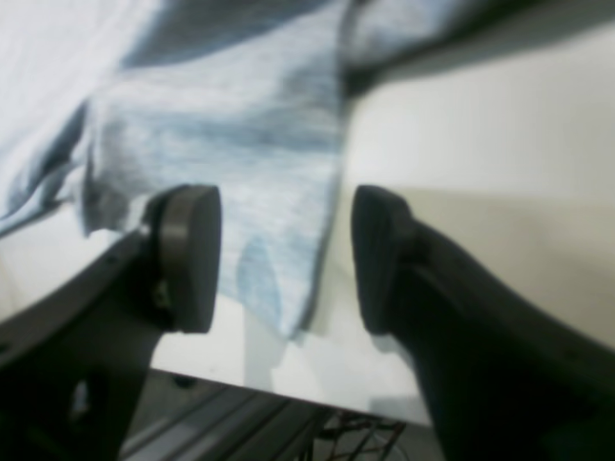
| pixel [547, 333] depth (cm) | 6 |
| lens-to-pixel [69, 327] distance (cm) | 6 |
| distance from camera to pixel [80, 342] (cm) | 6 |
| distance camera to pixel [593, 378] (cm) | 5 |
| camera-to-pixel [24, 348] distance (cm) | 5 |
